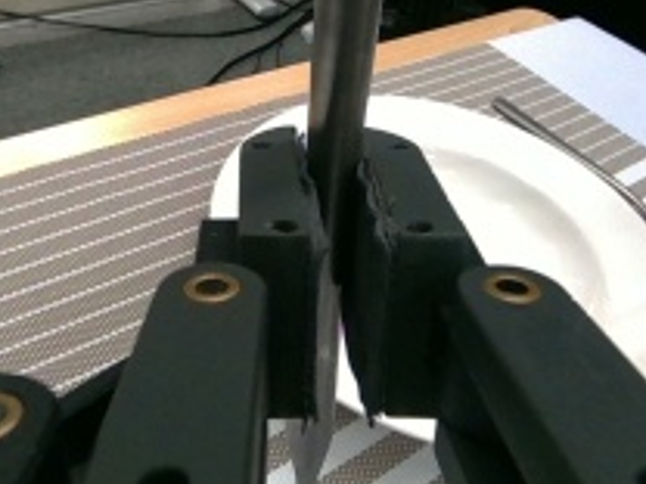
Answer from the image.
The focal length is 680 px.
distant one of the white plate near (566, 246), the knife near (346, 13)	white plate
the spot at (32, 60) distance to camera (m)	1.517
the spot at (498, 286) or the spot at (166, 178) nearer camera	spot at (498, 286)
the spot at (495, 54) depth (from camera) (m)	0.512
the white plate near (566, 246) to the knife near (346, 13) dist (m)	0.279
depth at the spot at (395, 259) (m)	0.082
